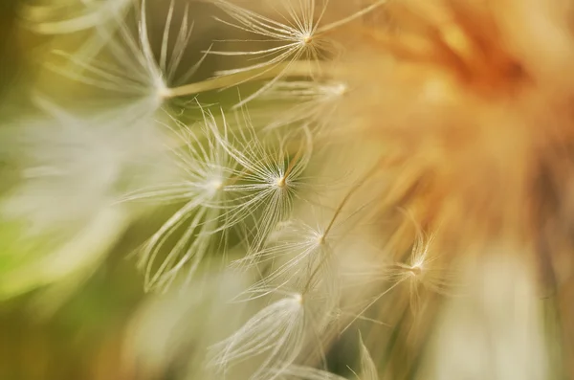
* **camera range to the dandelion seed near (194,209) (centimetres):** 5.4
